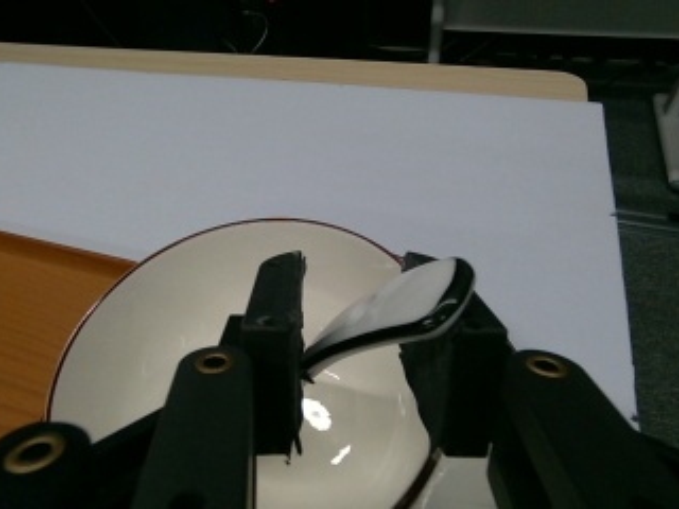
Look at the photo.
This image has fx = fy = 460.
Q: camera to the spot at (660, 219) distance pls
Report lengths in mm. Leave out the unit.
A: 1286
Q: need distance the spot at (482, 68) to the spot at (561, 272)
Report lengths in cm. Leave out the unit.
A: 28.1
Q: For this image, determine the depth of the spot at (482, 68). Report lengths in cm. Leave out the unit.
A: 45.2
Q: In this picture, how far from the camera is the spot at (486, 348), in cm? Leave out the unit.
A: 7.5
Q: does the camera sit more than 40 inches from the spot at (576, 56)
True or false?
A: True
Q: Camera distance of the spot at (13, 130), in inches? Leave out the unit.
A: 15.0
